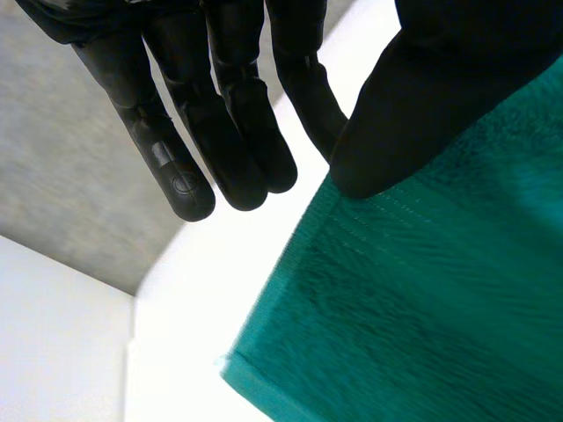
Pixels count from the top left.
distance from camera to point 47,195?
About 590 mm
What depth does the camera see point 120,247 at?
About 662 mm
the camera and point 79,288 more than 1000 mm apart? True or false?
False
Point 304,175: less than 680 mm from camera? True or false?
True
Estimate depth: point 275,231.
About 389 mm
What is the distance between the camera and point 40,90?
About 542 mm
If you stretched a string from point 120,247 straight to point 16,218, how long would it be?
About 173 mm
